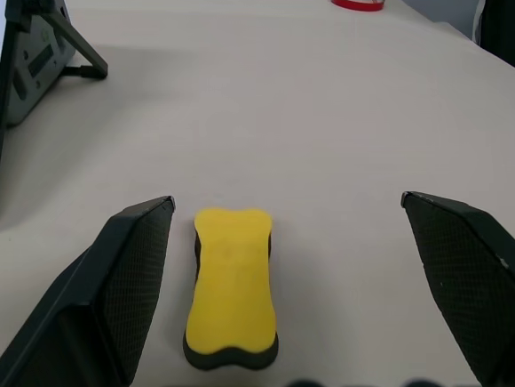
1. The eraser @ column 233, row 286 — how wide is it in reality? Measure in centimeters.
3.1 centimeters.
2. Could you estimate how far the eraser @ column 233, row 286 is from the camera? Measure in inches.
5.7 inches.
